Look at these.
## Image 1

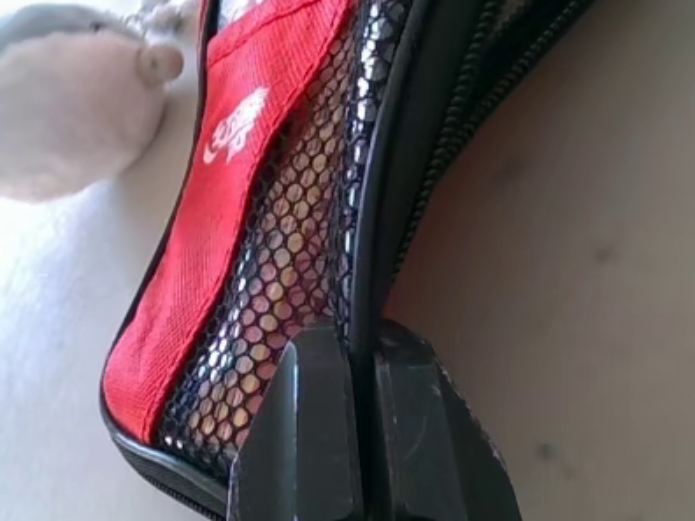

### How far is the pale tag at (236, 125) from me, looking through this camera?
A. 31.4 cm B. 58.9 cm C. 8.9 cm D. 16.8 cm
D

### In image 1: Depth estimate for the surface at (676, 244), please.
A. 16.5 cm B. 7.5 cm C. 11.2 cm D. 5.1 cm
C

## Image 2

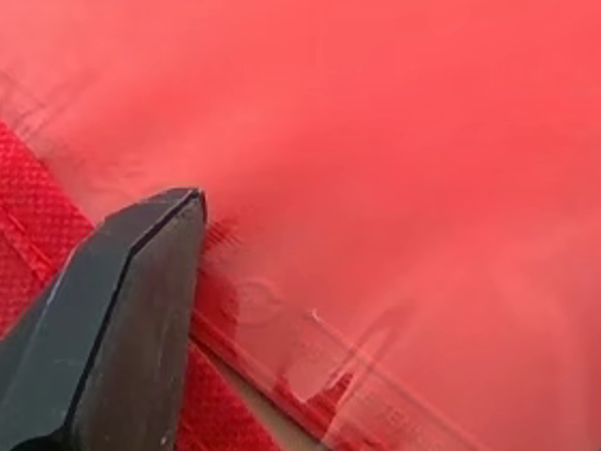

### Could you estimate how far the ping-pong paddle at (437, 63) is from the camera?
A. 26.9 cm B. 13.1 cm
B

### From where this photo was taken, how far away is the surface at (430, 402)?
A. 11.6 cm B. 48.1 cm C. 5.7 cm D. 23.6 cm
A

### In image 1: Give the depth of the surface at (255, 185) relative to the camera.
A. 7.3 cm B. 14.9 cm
B

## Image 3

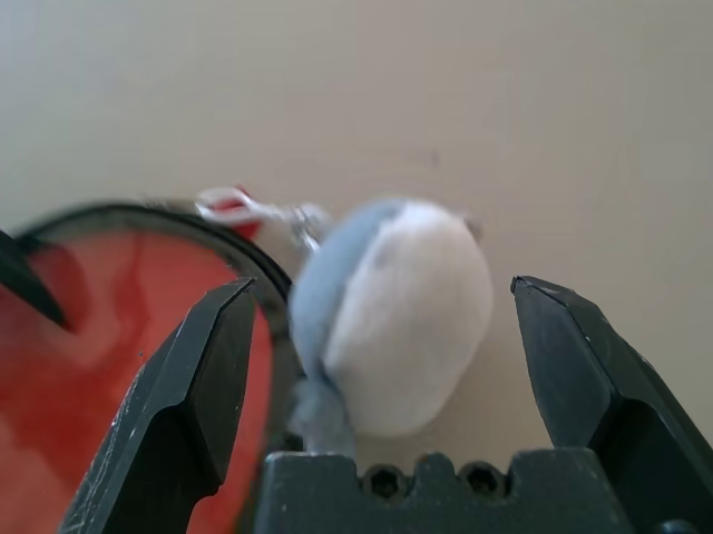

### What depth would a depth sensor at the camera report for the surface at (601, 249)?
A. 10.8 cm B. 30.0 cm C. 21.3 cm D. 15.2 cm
C

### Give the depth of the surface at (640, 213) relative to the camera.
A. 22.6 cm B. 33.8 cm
A

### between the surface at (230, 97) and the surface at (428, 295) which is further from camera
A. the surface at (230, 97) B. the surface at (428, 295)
A

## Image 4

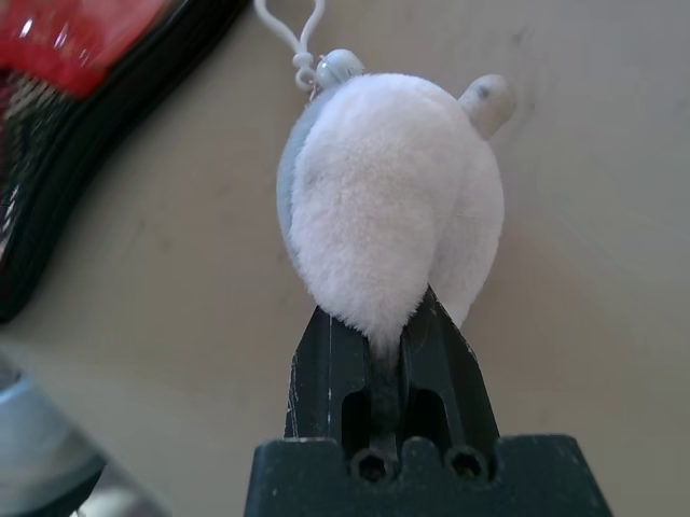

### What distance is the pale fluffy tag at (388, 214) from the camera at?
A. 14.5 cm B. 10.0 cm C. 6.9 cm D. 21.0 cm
B

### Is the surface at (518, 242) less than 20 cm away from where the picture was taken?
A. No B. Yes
B

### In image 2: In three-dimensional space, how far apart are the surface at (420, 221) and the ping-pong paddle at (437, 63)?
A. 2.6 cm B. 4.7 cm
A

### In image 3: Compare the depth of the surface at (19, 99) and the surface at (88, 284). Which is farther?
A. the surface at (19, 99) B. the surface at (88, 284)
A

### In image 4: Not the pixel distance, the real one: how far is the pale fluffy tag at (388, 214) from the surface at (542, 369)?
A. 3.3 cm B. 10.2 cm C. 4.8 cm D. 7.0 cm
D

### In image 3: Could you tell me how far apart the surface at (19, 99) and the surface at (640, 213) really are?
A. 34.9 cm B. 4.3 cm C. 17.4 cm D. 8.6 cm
A

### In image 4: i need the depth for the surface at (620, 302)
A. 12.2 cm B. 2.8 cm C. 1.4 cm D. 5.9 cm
A

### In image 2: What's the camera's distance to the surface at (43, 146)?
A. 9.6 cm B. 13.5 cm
B

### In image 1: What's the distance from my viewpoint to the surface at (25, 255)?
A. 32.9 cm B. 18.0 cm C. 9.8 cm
A

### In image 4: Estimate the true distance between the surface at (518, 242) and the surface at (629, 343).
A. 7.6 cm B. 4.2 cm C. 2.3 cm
B

